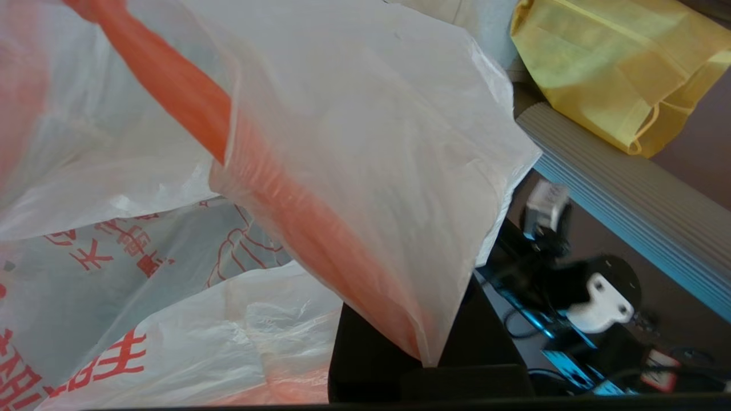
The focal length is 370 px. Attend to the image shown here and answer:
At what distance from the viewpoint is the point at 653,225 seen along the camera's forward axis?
2.138ft

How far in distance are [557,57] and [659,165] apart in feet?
0.948

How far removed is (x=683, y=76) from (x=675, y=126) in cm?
14.8

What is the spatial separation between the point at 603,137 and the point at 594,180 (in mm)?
86

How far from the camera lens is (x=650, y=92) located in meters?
0.609

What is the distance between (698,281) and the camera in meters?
0.611

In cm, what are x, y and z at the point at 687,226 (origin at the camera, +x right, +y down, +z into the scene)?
(54.3, 2.9, 61.8)

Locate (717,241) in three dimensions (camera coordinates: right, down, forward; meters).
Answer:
(0.572, 0.052, 0.595)

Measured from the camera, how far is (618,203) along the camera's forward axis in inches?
27.96

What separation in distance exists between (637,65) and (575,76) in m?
0.129

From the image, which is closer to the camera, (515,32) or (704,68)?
(704,68)

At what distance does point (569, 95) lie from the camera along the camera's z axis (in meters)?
0.785

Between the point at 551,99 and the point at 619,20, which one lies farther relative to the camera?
the point at 551,99

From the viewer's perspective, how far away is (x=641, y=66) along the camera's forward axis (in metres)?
0.629

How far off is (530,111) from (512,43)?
0.521 feet

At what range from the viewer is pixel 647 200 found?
0.667 m

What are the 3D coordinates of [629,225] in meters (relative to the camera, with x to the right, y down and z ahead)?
(0.499, 0.030, 0.693)

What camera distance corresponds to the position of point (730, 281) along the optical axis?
57.6 centimetres

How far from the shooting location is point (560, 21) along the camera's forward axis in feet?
2.339

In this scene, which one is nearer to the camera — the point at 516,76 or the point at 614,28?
the point at 614,28

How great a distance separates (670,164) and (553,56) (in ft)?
1.060
